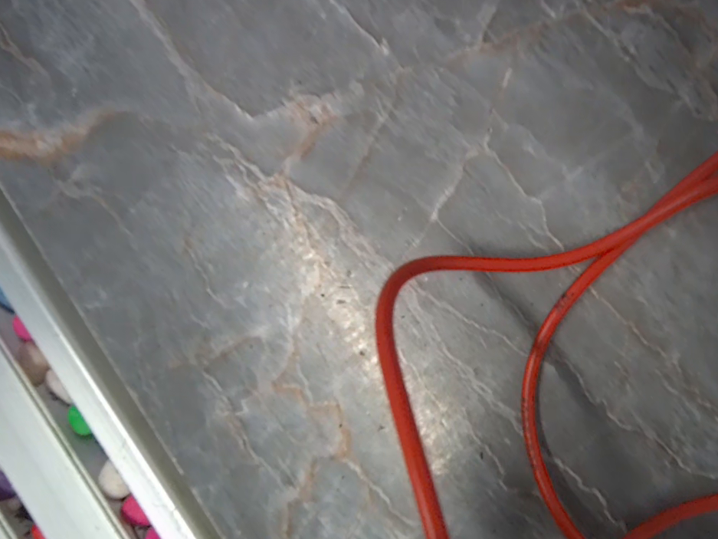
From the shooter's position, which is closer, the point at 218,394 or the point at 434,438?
the point at 434,438

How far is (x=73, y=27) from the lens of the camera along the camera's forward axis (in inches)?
6.46

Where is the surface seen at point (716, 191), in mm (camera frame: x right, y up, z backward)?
(74, 16, -94)

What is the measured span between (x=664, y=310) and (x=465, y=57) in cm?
7.3

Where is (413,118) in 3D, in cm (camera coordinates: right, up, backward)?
(1.4, 3.4, -12.9)

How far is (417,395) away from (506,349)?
0.03 metres

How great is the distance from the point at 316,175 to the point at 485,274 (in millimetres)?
49

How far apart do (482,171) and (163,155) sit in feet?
0.28

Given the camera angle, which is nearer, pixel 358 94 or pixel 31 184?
pixel 358 94

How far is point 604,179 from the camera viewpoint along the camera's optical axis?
0.11 metres

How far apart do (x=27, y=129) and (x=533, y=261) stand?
14.2cm

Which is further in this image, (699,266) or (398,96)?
(398,96)

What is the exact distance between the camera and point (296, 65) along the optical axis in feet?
0.46

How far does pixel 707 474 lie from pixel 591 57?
9.5 cm

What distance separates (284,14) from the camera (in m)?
0.14

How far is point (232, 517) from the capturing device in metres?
0.14

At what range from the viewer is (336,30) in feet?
0.45

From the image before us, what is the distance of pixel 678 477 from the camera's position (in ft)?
0.34

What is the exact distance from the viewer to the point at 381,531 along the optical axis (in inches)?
5.11

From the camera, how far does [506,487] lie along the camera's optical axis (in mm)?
118

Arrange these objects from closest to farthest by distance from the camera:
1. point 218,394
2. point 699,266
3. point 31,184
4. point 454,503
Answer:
point 699,266 → point 454,503 → point 218,394 → point 31,184

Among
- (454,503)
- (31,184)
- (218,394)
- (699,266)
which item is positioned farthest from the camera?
(31,184)

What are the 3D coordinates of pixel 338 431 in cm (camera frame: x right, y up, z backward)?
(-0.4, -3.9, -13.5)
